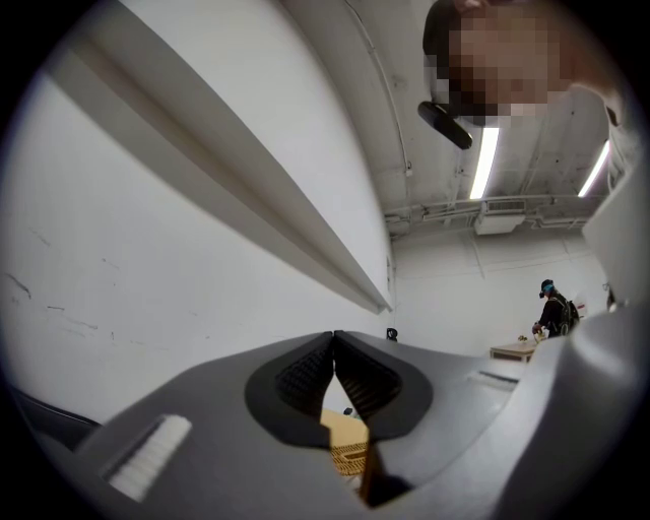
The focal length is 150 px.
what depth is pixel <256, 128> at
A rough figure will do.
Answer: 1 foot
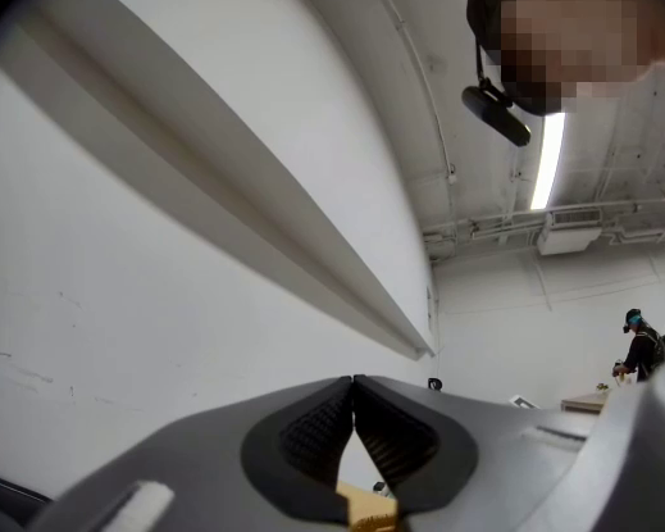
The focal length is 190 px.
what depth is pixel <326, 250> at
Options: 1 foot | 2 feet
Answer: 2 feet
